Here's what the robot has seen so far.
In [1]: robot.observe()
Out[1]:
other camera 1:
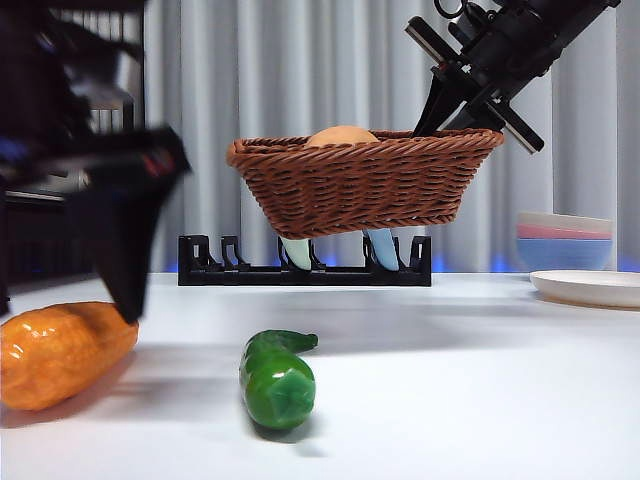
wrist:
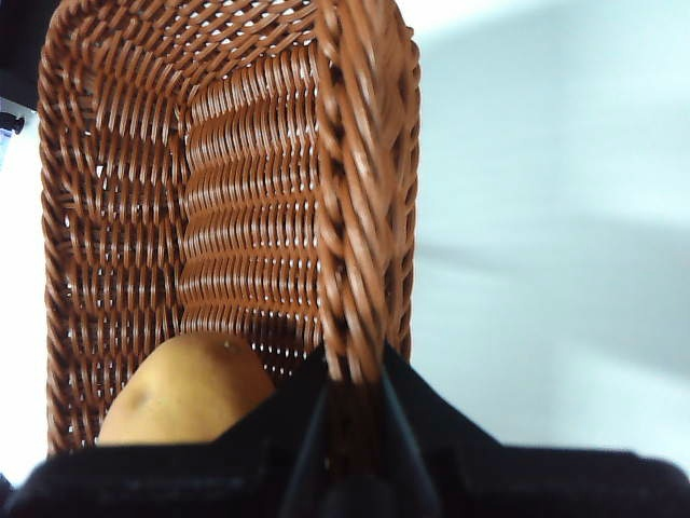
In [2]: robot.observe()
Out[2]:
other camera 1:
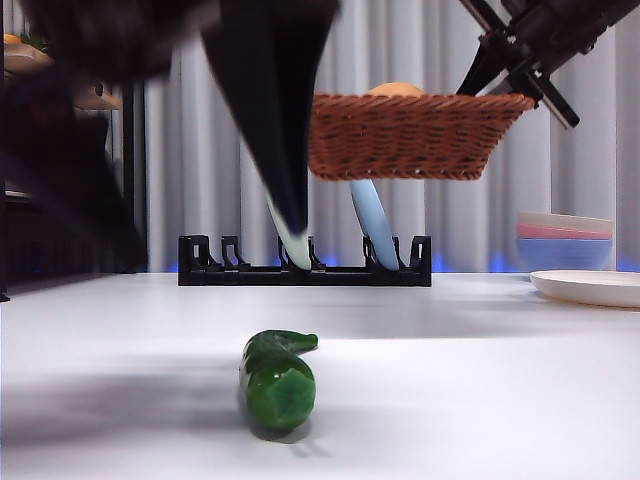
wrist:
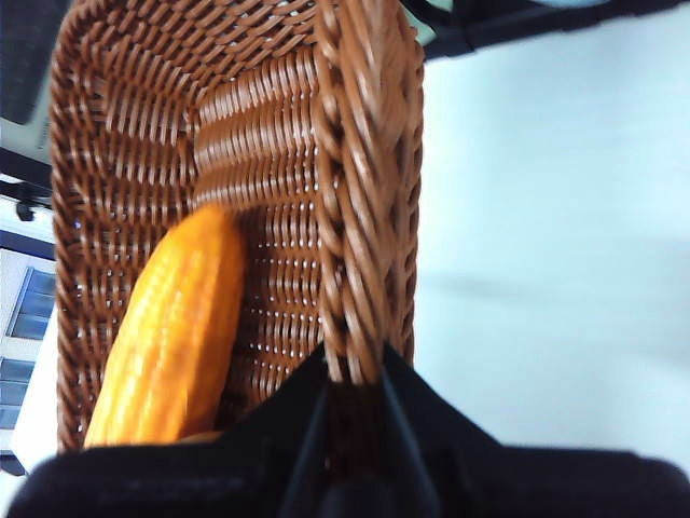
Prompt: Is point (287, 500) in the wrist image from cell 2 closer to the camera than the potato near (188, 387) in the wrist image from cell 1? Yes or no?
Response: yes

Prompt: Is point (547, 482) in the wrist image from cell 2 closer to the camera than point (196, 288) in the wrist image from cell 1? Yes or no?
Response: yes

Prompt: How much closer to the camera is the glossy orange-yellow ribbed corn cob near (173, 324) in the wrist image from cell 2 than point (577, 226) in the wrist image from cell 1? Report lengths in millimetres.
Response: 76 mm

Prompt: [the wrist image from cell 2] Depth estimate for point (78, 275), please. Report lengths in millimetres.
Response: 226 mm

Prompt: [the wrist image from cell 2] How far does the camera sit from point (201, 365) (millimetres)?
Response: 193 mm

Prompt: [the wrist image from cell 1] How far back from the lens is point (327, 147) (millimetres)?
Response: 111 mm

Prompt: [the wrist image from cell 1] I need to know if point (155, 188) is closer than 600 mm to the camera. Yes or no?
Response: yes

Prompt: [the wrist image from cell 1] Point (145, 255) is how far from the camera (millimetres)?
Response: 238 mm

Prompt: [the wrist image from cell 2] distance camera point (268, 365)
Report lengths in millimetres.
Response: 207 mm

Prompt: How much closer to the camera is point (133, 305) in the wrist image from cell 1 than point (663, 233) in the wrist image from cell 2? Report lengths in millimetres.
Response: 50 mm

